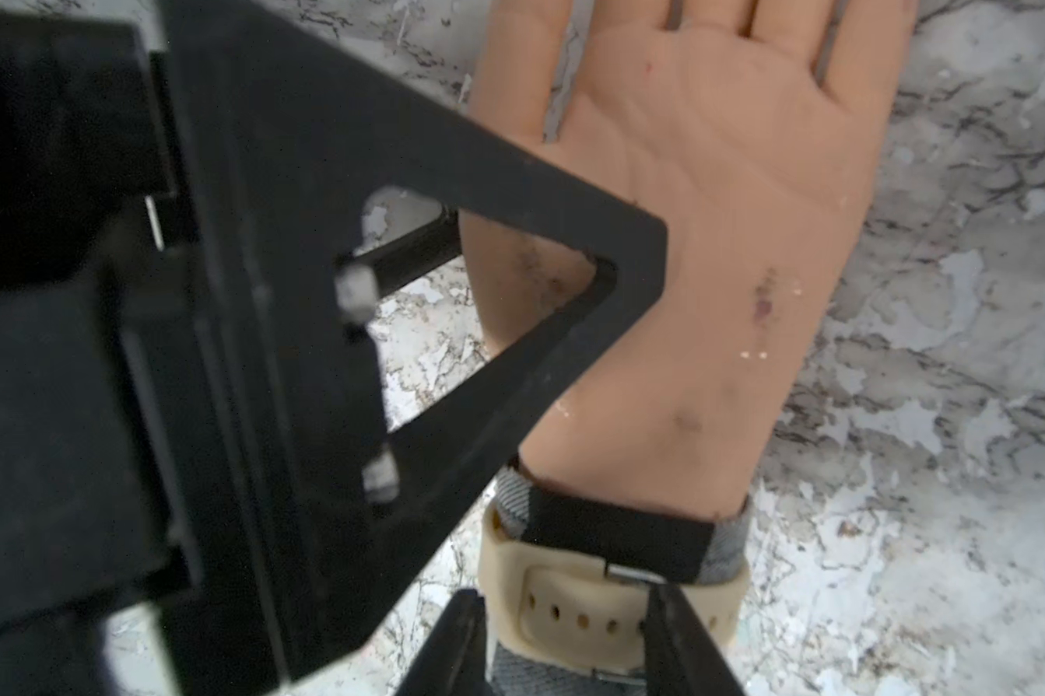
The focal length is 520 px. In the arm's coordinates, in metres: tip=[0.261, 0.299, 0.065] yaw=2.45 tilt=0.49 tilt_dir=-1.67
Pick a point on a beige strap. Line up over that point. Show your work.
Beige strap: pixel (576, 617)
Spot straight below the gripper: (612, 497)
Gap right in the image ≈ 0.003 m
Gap up in the image ≈ -0.002 m
Image right, in the arm's axes = (cos(yaw), sin(yaw)) = (cos(2.45), sin(2.45)) = (-0.770, 0.638)
Image up, in the arm's axes = (-sin(yaw), cos(yaw)) = (-0.638, -0.770)
Move = gap right × image right + gap up × image up = 0.003 × (-0.770, 0.638) + (-0.002) × (-0.638, -0.770) = (-0.001, 0.003) m
Target = tip + move = (0.261, 0.299) + (-0.001, 0.003) = (0.260, 0.302) m
Distance to move = √((-0.001)² + 0.003²) = 0.003 m
Lined up to begin with (within 0.02 m)? 0.003 < 0.02, so yes
